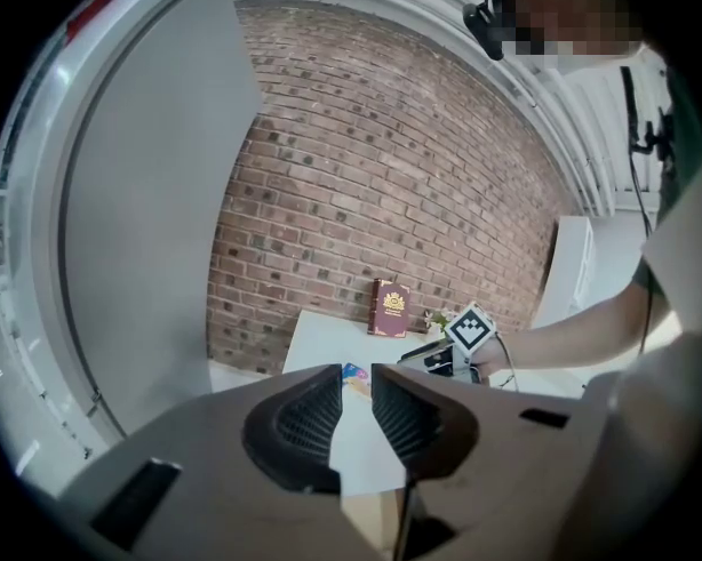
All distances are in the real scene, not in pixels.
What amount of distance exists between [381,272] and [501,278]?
0.83 m

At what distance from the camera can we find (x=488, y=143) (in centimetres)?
65.6

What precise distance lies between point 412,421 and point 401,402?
0.01 meters

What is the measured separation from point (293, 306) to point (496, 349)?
2.197 feet

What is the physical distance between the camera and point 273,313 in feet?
2.23

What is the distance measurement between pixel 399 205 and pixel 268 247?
0.56 metres

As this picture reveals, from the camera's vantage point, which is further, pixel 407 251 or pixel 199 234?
pixel 407 251

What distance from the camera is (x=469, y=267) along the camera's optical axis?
80.2 cm

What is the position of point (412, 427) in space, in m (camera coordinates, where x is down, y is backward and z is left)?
(0.070, -0.064, -0.028)

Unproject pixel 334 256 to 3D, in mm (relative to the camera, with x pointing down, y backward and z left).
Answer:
(-95, -672, 66)

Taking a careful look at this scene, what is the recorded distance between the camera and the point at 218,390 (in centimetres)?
67.0

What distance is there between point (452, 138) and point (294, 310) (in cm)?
111.0

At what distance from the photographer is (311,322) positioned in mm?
619

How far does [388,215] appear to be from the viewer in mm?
669

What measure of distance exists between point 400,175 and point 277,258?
611 millimetres

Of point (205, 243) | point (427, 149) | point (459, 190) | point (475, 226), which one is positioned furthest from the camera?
point (475, 226)

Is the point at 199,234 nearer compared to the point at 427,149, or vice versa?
the point at 199,234

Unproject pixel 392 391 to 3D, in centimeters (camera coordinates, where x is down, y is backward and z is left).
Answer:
(6.0, -8.2, -2.2)

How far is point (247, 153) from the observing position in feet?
1.69

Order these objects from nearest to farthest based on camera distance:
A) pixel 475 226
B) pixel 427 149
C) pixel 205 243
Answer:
1. pixel 205 243
2. pixel 427 149
3. pixel 475 226

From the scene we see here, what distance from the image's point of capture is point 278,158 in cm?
54.4

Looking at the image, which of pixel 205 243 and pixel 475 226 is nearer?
pixel 205 243

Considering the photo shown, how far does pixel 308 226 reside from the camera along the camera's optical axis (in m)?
0.63
